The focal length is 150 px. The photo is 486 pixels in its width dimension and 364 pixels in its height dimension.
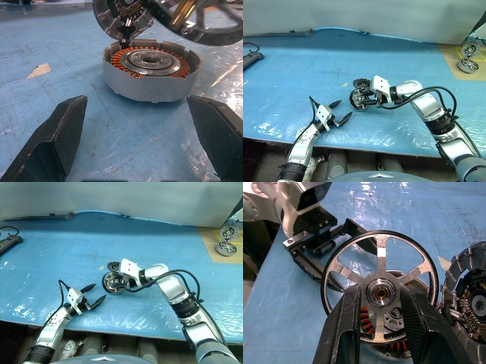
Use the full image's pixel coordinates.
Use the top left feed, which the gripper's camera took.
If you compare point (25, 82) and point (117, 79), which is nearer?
point (117, 79)

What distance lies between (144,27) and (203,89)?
10.7cm

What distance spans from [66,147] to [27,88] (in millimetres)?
111

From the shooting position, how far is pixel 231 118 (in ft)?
0.22

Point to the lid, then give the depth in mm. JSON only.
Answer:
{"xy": [121, 17], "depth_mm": 170}

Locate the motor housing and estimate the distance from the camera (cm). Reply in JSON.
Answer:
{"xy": [152, 77], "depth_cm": 11.2}

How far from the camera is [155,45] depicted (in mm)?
186

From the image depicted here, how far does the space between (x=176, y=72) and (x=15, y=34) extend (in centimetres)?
30.3

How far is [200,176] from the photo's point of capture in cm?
8.8

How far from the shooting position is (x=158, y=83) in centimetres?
11.4

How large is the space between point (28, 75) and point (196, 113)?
0.17 m

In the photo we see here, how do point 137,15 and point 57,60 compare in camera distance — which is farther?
point 57,60

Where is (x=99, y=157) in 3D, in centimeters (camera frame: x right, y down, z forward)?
(-1.4, 4.3, 9.6)

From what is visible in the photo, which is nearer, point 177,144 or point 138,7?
point 177,144

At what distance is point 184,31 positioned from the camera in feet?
0.41

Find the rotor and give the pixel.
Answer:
(197, 20)

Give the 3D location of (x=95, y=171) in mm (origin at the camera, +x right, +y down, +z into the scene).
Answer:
(-15, 48, 89)

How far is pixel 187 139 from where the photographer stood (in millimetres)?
110

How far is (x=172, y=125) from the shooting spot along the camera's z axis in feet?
0.39

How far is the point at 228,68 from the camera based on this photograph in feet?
0.67
